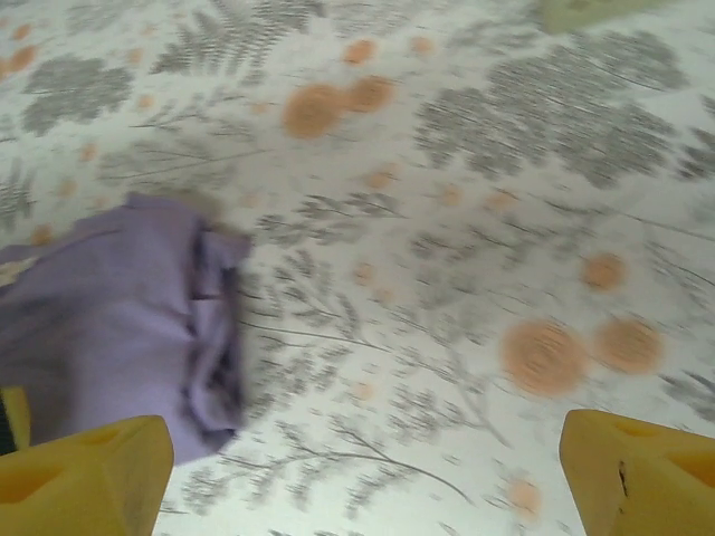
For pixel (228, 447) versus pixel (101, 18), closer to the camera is pixel (228, 447).
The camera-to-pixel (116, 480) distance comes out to 7.5 cm.
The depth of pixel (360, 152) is 28.7 cm.
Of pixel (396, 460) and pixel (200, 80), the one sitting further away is pixel (200, 80).
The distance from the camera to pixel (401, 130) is 28.4 cm.
